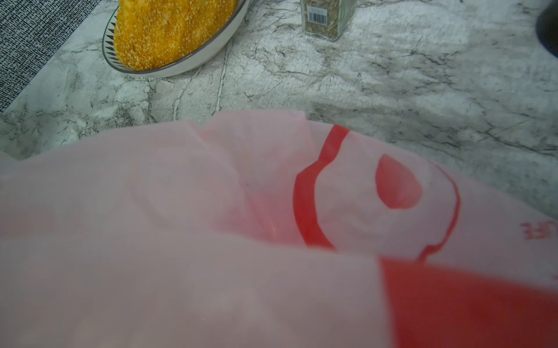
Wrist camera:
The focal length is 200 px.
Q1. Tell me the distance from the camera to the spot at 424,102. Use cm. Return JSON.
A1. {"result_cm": 16.5}

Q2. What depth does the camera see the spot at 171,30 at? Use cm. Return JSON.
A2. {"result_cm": 20.6}

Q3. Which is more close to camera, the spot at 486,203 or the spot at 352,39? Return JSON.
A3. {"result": "spot at 486,203"}

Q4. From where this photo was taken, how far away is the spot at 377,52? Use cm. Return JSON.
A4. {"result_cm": 19.5}

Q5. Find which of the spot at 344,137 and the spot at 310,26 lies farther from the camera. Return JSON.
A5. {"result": "spot at 310,26"}

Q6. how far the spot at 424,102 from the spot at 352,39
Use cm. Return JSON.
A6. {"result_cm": 9.8}

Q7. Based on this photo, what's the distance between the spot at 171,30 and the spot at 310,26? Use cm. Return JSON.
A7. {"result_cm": 14.9}

